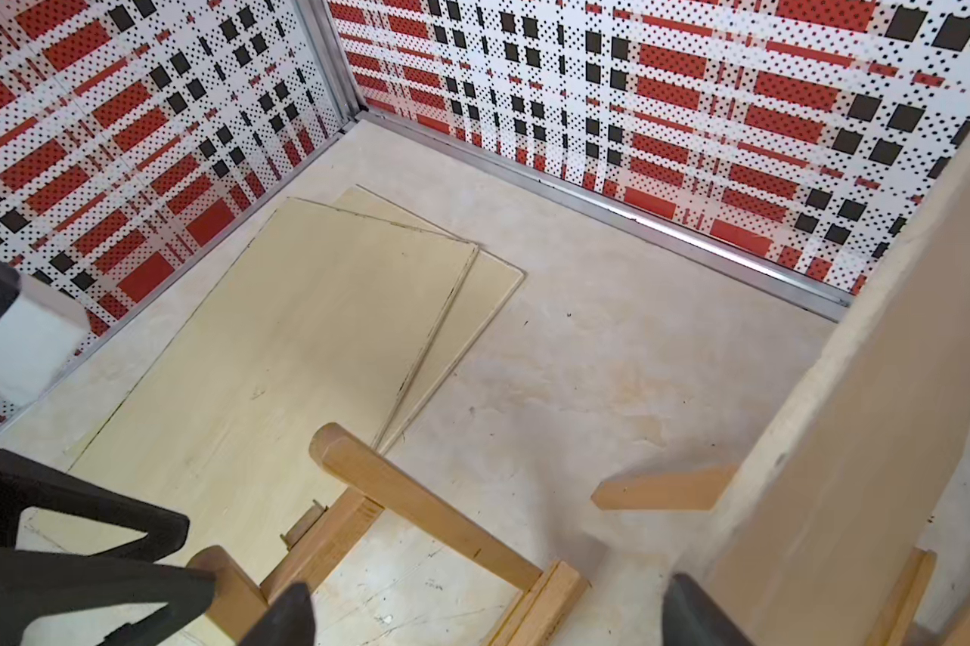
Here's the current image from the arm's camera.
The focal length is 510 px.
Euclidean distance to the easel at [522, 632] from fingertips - 30.9 cm
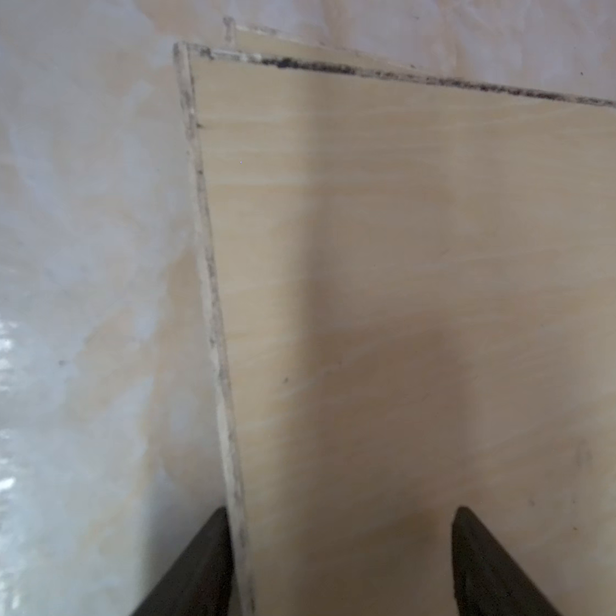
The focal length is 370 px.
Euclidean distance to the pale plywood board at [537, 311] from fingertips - 9.7 cm
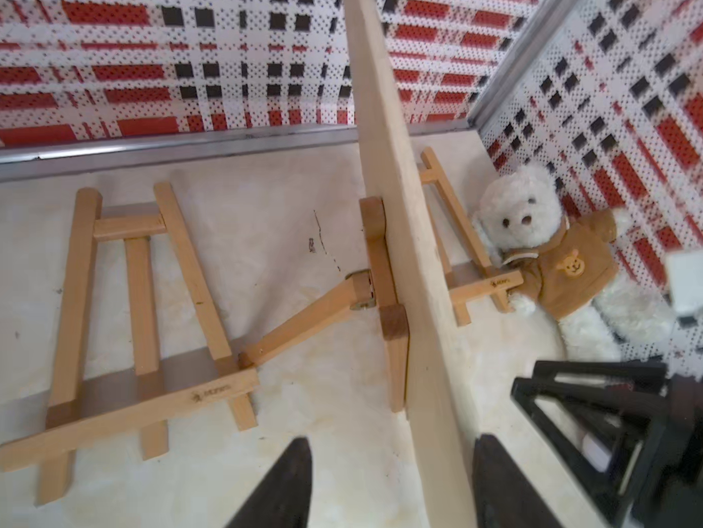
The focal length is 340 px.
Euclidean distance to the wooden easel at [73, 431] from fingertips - 33.2 cm
